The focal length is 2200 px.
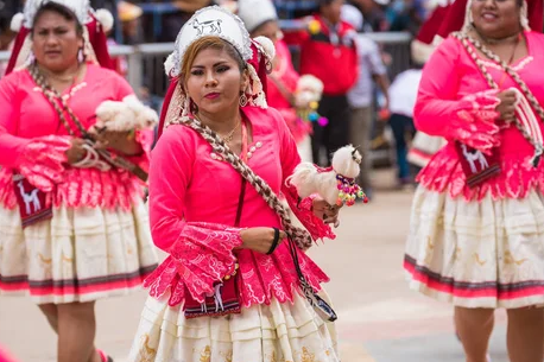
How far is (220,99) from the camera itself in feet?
23.3

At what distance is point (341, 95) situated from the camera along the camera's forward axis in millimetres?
21093

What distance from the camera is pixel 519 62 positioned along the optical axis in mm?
8875

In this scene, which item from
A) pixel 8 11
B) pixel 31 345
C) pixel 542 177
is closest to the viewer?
pixel 542 177

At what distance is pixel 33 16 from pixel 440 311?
458 cm

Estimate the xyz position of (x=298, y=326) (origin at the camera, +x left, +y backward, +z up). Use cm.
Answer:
(-8, -699, -46)

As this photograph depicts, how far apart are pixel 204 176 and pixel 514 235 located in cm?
198

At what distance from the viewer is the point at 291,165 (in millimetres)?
7411

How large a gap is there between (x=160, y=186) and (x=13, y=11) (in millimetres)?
13145

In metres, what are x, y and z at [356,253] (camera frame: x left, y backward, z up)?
(-0.65, -16.94, -0.56)

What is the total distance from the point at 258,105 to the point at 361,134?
14.5 metres

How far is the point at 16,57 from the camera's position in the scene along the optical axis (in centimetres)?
964

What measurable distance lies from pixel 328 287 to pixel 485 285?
19.7ft

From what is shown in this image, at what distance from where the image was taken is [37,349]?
465 inches

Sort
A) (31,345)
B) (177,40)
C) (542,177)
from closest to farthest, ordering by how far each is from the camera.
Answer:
(177,40), (542,177), (31,345)

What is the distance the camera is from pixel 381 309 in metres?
13.5

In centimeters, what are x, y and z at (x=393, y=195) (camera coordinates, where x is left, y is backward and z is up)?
(-124, -2240, -15)

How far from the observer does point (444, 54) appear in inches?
350

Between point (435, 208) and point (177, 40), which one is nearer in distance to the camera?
point (177, 40)

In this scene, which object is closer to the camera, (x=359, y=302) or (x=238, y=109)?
(x=238, y=109)

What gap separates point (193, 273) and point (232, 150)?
1.62ft

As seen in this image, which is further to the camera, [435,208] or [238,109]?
[435,208]

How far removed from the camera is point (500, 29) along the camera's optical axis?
29.2 ft
